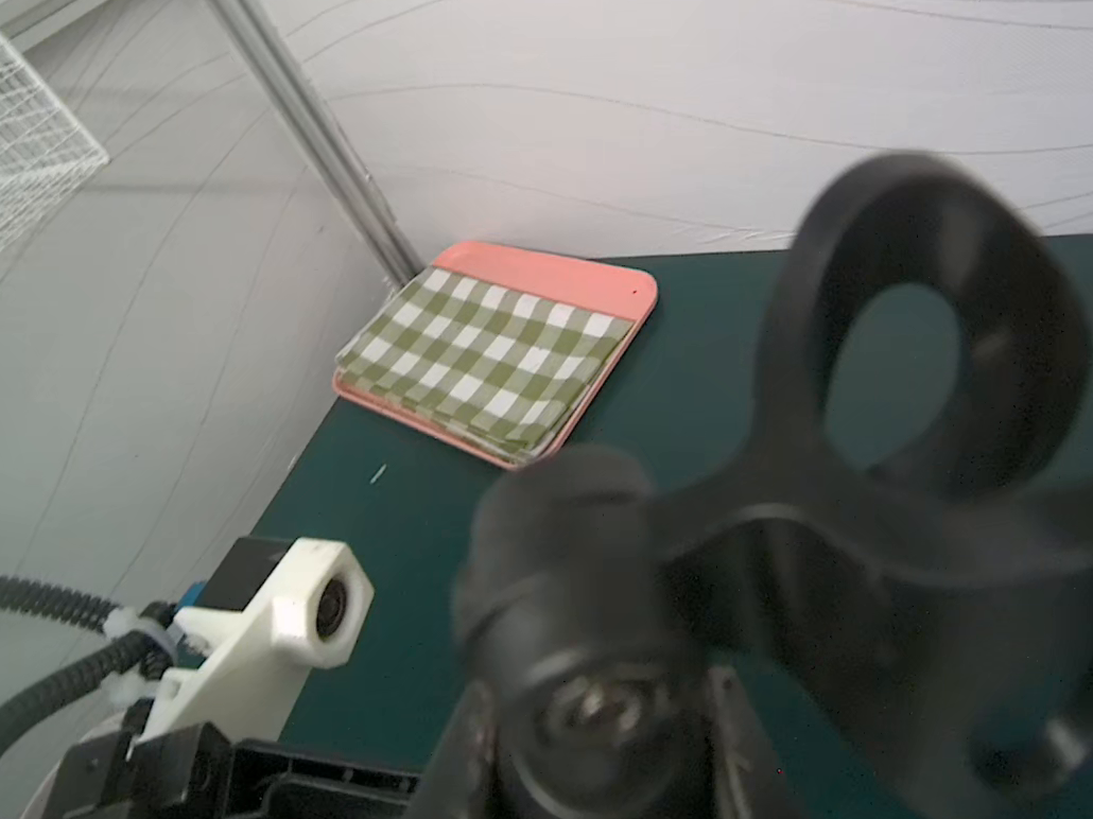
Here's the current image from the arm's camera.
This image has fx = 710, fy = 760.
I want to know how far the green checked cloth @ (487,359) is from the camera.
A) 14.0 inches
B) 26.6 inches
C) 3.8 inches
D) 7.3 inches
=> B)
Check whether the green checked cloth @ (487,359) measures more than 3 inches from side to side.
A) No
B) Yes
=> B)
